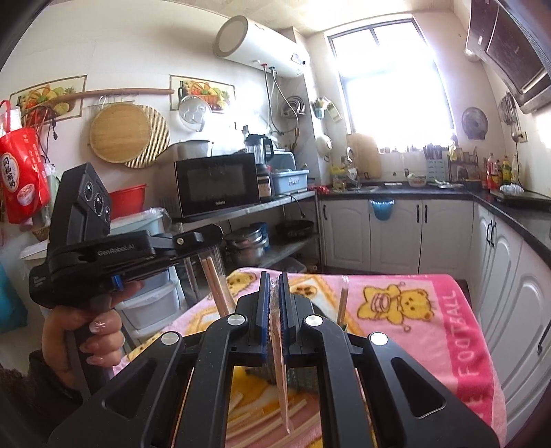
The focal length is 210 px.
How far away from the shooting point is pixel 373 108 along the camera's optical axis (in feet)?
5.704

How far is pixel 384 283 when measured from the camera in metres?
0.570

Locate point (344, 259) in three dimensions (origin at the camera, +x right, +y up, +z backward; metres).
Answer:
(0.593, -0.275, -1.693)

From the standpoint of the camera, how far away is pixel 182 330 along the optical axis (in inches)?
19.09

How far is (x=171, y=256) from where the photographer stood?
0.150 metres

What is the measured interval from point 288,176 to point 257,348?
1.482 metres

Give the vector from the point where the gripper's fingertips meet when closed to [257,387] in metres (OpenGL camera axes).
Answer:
(-0.029, -0.253, -0.170)

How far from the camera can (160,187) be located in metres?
0.987

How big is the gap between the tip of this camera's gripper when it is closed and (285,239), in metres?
1.483

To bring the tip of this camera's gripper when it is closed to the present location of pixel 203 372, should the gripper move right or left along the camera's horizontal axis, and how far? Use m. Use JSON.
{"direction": "left", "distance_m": 0.022}

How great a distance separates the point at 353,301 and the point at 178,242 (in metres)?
0.504

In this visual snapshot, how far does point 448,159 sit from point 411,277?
1.494m

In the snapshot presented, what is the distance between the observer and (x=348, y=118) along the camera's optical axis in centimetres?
189.7

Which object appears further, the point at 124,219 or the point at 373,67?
the point at 373,67

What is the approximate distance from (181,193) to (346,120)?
1.803 m

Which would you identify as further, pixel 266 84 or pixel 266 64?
pixel 266 84

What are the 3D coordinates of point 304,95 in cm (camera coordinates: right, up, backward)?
(30.1, 126.5, -175.4)

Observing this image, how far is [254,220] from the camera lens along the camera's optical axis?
167.7 cm

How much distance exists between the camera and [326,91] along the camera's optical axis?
1.890 metres

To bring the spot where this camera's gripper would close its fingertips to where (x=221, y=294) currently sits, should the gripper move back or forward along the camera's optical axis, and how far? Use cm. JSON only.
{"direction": "forward", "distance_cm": 4.3}

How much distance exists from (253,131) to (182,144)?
92.4 centimetres

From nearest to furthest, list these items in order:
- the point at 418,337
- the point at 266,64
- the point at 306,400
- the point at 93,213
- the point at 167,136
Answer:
1. the point at 93,213
2. the point at 306,400
3. the point at 418,337
4. the point at 167,136
5. the point at 266,64

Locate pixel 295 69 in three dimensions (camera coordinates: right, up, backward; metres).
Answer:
(0.205, 1.472, -1.580)

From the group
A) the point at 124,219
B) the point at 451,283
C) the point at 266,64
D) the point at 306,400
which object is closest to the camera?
the point at 306,400

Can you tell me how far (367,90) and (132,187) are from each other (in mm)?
2237

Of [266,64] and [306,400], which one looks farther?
[266,64]

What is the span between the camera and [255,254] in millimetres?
1195
